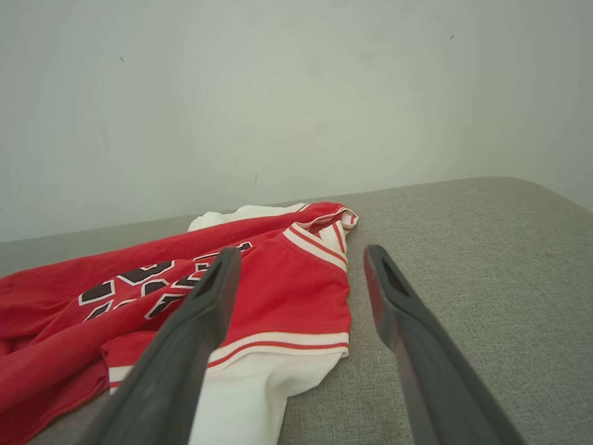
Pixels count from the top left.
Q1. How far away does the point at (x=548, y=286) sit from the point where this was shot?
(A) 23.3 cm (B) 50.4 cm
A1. A

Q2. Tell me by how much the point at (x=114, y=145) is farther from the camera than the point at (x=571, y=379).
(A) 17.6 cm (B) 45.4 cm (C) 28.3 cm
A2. B

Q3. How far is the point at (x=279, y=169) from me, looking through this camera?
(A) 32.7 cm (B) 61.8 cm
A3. B

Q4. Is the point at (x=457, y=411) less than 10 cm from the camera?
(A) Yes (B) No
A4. A

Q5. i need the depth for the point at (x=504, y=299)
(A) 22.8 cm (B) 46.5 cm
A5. A

